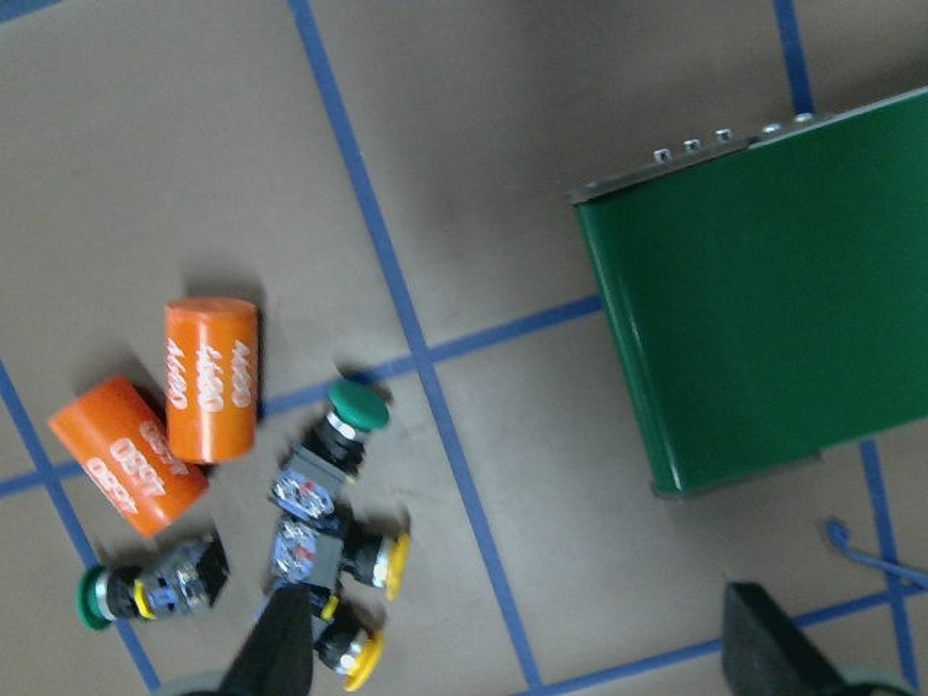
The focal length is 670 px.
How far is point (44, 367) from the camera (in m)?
0.394
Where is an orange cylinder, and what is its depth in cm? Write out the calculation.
Position in the image: (110, 431)
Opposite edges: (82, 395), (179, 517)
Apparent size = √((179 - 82)² + (517 - 395)²) = 156 px
True size ≈ 8.3 cm
Distance = focal length × true size / apparent size = 670 × 8.3 / 156 = 35.6 cm
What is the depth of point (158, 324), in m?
0.388
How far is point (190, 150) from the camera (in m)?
0.366
